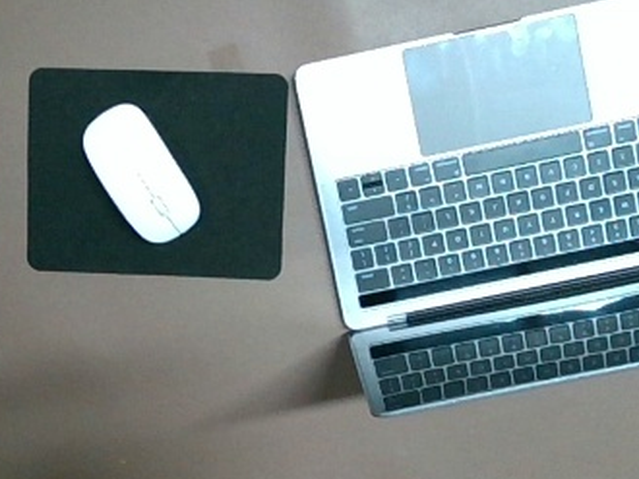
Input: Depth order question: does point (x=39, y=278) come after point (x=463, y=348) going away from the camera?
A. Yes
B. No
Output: A.
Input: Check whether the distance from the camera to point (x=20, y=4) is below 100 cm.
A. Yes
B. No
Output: A.
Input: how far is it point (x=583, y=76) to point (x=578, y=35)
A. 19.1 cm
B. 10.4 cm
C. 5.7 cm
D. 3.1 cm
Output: D.
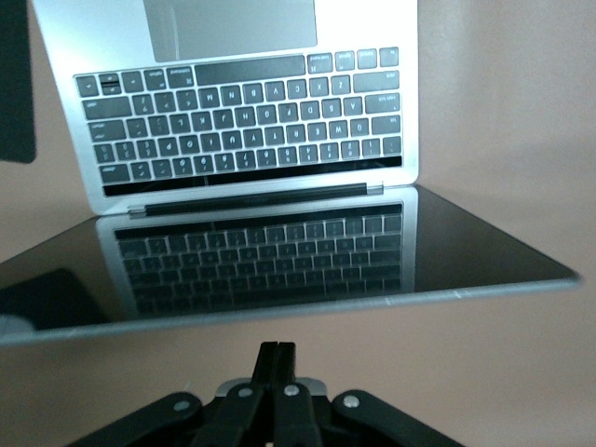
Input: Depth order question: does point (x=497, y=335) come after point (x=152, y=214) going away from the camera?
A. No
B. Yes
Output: B.
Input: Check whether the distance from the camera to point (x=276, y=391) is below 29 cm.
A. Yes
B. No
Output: A.
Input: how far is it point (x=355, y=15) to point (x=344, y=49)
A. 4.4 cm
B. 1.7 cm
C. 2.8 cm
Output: C.
